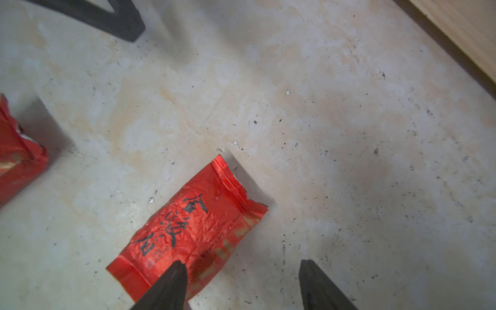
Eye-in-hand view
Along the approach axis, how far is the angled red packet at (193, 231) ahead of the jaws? 1.6 centimetres
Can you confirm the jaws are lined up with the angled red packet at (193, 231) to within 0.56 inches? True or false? false
